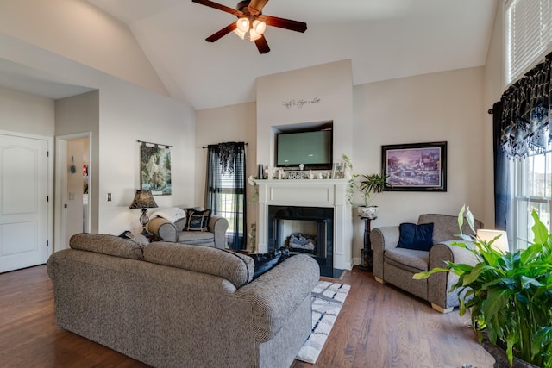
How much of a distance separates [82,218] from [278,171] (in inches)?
146

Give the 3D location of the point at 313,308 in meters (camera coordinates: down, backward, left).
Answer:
(1.30, -2.71, -0.39)

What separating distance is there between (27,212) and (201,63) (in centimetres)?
376

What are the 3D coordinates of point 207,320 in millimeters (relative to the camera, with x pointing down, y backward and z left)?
(809, -1541, 407)

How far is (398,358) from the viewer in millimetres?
1956

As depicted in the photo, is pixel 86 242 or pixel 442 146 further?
pixel 442 146

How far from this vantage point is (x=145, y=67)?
4.77 m

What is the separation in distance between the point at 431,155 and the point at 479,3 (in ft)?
6.17

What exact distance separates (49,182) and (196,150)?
102 inches

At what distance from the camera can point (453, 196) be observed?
12.4 ft

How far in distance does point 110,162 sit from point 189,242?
177 centimetres

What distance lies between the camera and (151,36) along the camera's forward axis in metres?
4.40

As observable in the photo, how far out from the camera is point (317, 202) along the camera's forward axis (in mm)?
4137

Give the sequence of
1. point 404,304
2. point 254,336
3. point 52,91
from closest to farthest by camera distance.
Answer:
point 254,336
point 404,304
point 52,91

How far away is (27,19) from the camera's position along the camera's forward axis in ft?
10.2

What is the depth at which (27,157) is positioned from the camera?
13.6 feet

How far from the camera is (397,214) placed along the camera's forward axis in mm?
4066

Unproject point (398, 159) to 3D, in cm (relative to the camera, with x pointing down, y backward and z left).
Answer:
(-39, -404, -191)

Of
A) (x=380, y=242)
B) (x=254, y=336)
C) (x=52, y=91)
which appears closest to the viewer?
(x=254, y=336)

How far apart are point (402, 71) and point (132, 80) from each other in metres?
4.46

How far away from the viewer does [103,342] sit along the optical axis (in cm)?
202

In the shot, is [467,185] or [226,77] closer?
[467,185]

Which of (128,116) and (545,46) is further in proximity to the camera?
(128,116)
